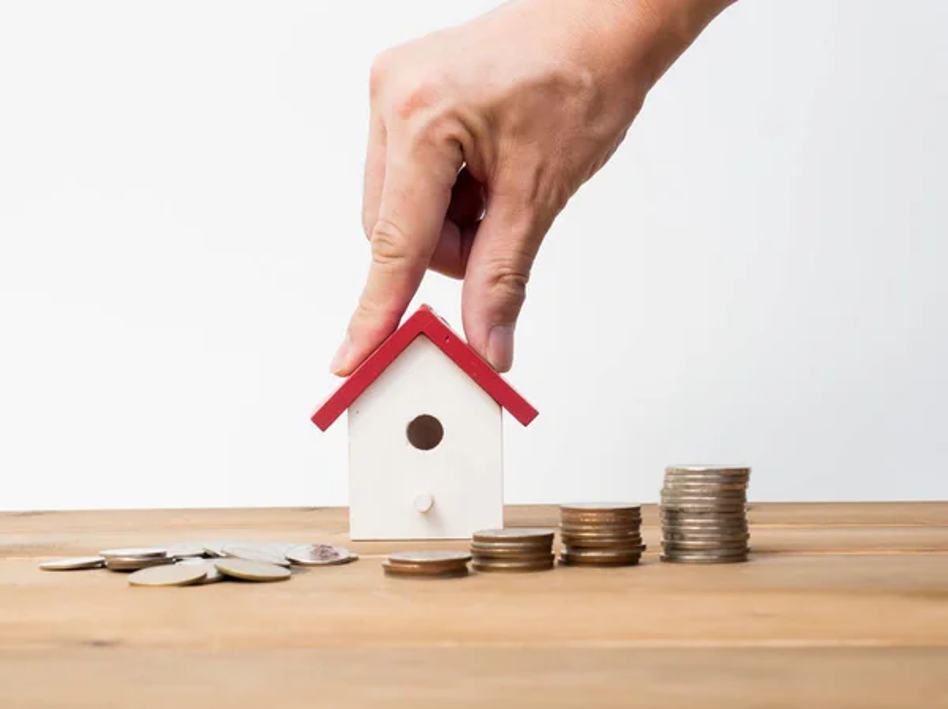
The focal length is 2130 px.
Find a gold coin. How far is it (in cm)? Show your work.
Location: (424, 570)
Edges: (383, 567), (466, 572)
Apparent size = √((466 - 383)² + (572 - 567)²) = 83 px
Physical size ≈ 2.3 cm
Depth = focal length · physical size / apparent size = 2130 · 2.3 / 83 = 59.0 cm
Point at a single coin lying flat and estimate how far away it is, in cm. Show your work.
Location: (168, 575)
Edges: (128, 578), (206, 572)
Apparent size = √((206 - 128)² + (578 - 572)²) = 78 px
Physical size ≈ 2.1 cm
Depth = focal length · physical size / apparent size = 2130 · 2.1 / 78 = 57.3 cm
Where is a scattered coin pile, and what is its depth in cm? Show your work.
Location: (207, 561)
Edges: (40, 567), (356, 558)
Apparent size = √((356 - 40)² + (567 - 558)²) = 316 px
Physical size ≈ 9.1 cm
Depth = focal length · physical size / apparent size = 2130 · 9.1 / 316 = 61.3 cm
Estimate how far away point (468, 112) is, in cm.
68.9
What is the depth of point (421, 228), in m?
0.704
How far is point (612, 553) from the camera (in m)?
0.609
